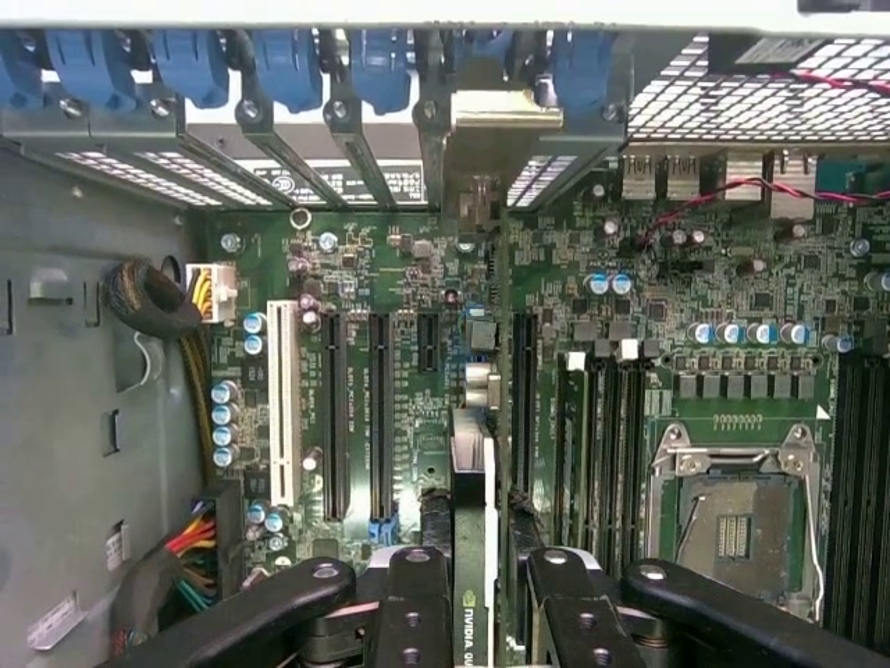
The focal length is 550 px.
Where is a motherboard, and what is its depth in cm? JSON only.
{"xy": [644, 358], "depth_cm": 22.2}
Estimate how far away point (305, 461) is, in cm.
23.2
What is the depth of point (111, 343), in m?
0.180
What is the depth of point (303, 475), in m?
0.239
